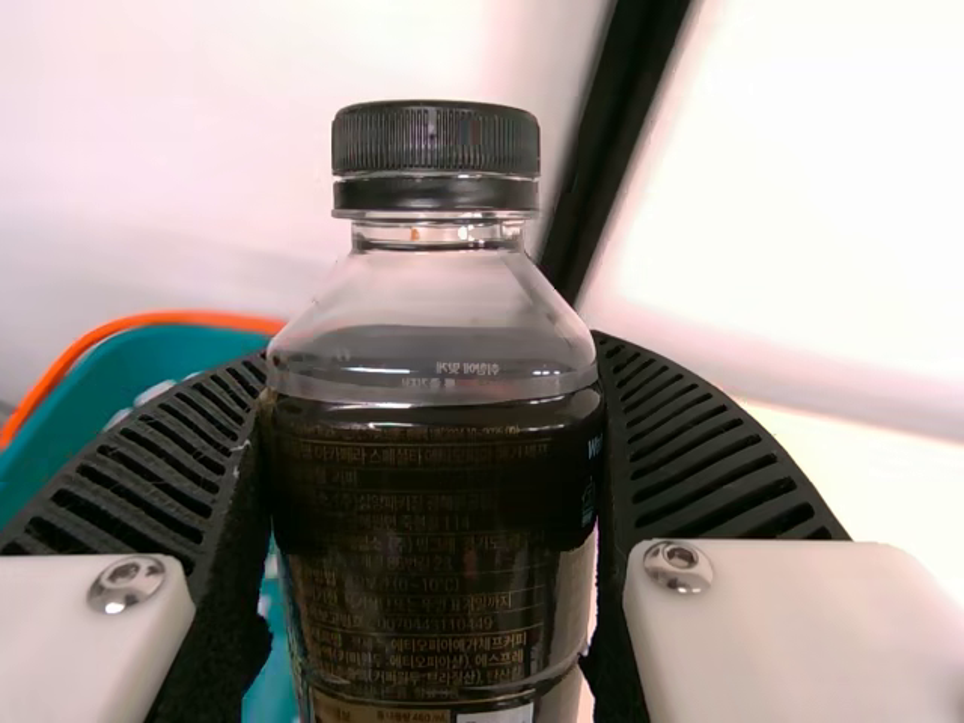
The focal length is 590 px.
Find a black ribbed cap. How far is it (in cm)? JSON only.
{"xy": [402, 154], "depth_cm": 9.3}
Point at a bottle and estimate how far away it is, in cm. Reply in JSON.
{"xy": [430, 414], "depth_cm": 8.8}
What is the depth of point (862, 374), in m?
0.501
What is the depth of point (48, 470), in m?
0.315
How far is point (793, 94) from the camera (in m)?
0.342
